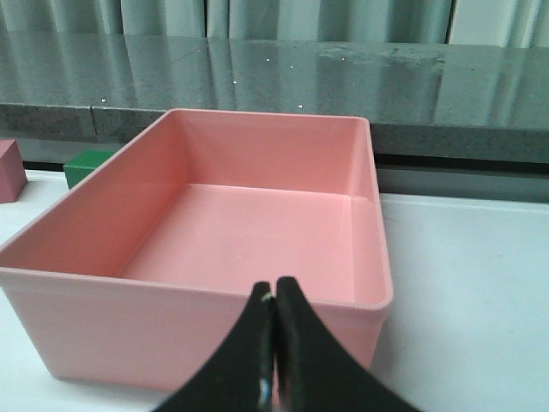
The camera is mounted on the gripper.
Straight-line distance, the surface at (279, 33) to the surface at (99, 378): 979 mm.
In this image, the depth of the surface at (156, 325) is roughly 249 mm.
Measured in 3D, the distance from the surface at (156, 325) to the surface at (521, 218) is 432 mm.
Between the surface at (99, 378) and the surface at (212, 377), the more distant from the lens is the surface at (99, 378).
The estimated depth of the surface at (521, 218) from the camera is 491 mm.
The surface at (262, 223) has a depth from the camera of 469 mm.
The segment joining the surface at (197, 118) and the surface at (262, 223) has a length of 155 mm.
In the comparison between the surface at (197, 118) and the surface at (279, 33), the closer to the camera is the surface at (197, 118).
